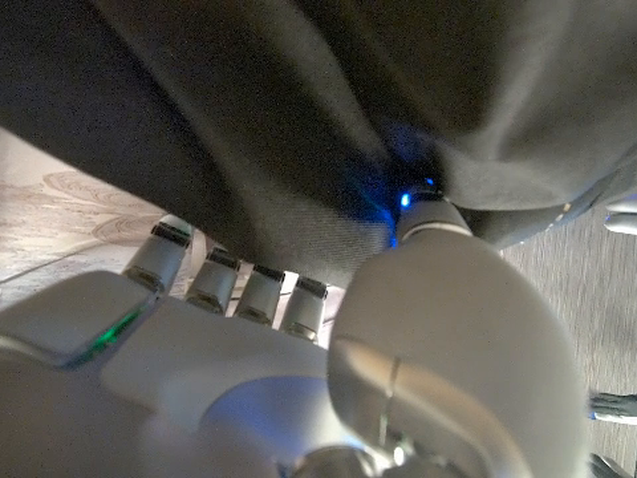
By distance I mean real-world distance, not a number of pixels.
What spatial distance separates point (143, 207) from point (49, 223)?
0.081 m

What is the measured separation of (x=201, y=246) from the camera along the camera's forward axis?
0.316 metres

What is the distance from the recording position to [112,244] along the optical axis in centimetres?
28.3

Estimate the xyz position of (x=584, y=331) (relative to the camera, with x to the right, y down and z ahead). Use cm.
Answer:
(143.9, 46.9, 174.2)

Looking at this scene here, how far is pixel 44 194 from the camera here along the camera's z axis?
0.820 feet

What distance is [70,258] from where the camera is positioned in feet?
0.867

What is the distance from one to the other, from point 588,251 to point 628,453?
0.928 m

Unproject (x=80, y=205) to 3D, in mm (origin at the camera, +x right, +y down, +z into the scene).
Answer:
(-235, -31, 269)

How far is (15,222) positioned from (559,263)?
229.1 centimetres

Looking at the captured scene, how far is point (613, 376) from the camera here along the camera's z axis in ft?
5.437

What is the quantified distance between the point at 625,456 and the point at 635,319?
62.4cm

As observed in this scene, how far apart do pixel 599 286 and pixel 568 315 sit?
20.2 centimetres

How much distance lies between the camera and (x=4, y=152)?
9.05 inches

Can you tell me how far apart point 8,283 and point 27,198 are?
0.072 metres

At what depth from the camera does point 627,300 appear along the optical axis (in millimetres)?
1648

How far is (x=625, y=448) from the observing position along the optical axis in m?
1.585

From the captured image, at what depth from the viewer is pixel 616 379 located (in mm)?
1650

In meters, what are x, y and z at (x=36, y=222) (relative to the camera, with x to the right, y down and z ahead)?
(-0.260, -0.014, 0.248)
